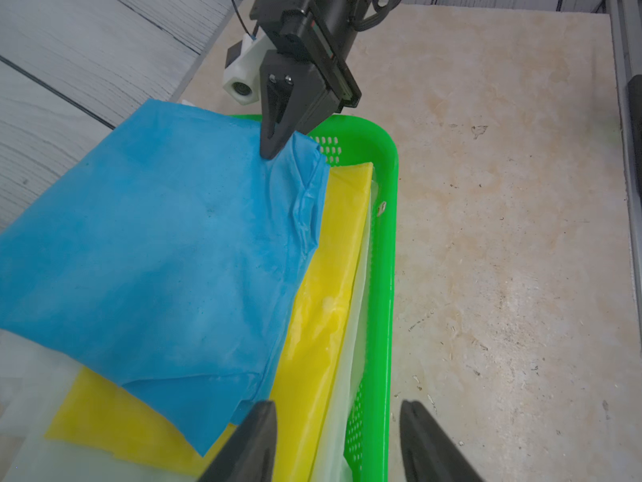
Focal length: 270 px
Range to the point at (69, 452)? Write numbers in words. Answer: seven inches
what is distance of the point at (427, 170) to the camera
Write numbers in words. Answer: fifteen inches
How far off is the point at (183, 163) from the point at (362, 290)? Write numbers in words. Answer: seven inches
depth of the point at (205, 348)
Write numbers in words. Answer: seven inches
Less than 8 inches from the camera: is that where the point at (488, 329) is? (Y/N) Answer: N
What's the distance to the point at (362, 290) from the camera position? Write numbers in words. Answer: nine inches
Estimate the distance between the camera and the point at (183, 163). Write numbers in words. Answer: nine inches
